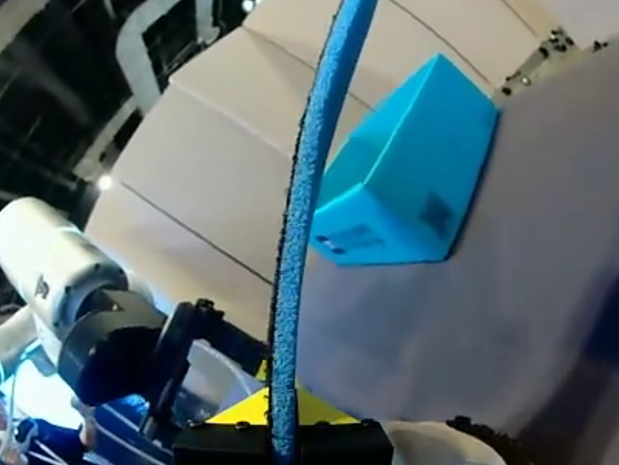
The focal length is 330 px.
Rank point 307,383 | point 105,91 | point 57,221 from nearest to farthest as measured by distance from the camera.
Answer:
point 57,221 → point 307,383 → point 105,91

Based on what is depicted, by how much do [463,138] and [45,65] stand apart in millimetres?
4821

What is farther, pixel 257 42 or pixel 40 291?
pixel 257 42

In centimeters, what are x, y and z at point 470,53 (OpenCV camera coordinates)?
(120.9, -136.7, 195.5)

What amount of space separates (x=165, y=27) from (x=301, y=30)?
3.54m

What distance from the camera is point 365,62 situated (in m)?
2.08

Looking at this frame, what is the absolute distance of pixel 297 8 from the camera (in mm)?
1956

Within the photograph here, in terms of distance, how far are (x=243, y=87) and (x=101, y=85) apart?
3.76m

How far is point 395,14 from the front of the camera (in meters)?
1.91

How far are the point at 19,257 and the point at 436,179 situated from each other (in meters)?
0.48

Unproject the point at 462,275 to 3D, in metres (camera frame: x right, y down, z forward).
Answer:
(0.171, 0.044, 0.333)

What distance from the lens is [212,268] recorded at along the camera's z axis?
6.158 ft

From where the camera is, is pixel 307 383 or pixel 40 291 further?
pixel 307 383

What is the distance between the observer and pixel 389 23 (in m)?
1.94

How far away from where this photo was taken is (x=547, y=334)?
19.1cm

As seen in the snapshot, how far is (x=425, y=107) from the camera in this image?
39.7cm

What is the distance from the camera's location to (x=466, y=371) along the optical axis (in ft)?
0.80

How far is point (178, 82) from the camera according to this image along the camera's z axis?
5.558ft

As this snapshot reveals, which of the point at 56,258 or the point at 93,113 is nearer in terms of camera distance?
the point at 56,258

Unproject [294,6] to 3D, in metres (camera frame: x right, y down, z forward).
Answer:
(-0.075, -1.650, 1.952)

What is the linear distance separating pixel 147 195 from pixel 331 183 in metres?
1.47

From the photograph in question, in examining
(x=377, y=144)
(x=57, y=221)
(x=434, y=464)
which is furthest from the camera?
(x=377, y=144)

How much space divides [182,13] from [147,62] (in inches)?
39.60
